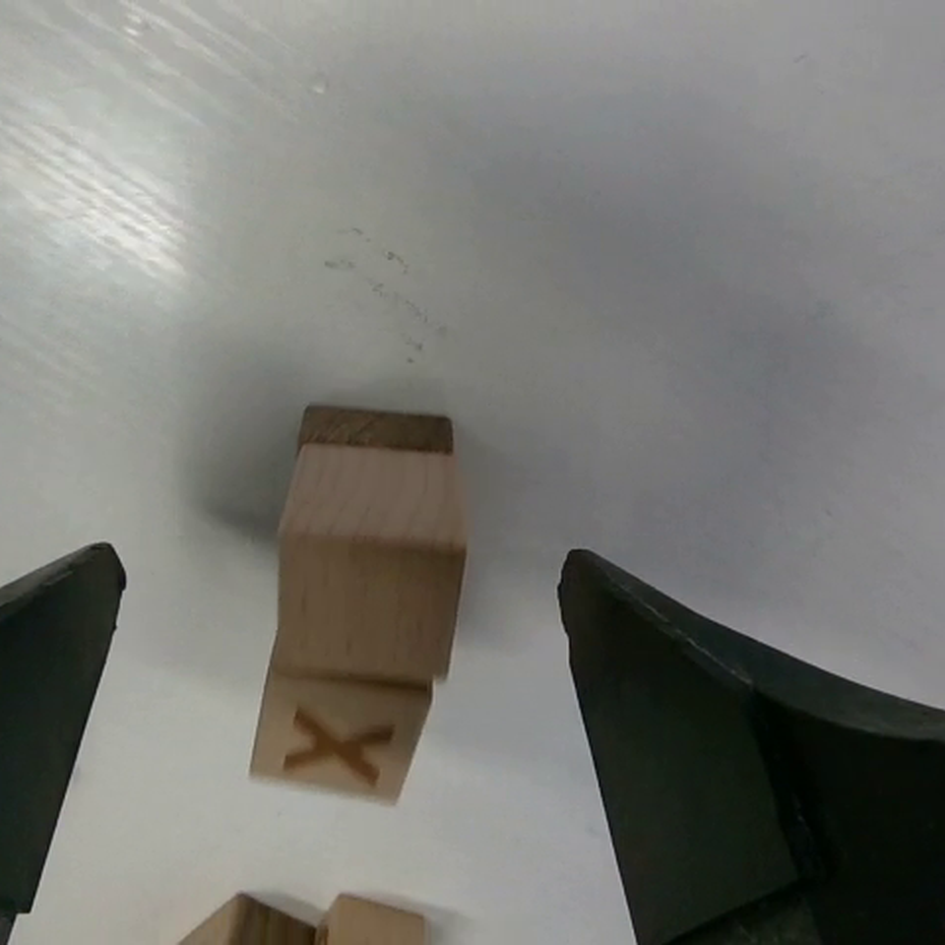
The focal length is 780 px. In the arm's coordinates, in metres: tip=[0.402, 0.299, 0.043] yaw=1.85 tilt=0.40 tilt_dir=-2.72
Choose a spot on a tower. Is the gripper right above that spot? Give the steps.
Tower: at (369, 562)
Going straight down, the gripper lands at: (336, 564)
Error right in the picture ~ 0.008 m
Error up in the picture ~ 0.016 m
Picture right, in the arm's axes = (cos(yaw), sin(yaw)) = (cos(1.85), sin(1.85)) = (-0.276, 0.961)
Picture up, in the arm's axes = (-sin(yaw), cos(yaw)) = (-0.961, -0.276)
Move = error right * picture right + error up * picture up = 0.008 * (-0.276, 0.961) + 0.016 * (-0.961, -0.276) = (-0.018, 0.003) m
Goal = tip + move = (0.402, 0.299) + (-0.018, 0.003) = (0.384, 0.302) m
Length of the move = sqrt((-0.018)**2 + 0.003**2) = 0.018 m
Lined up (within 0.02 m)? 0.018 < 0.02, so yes
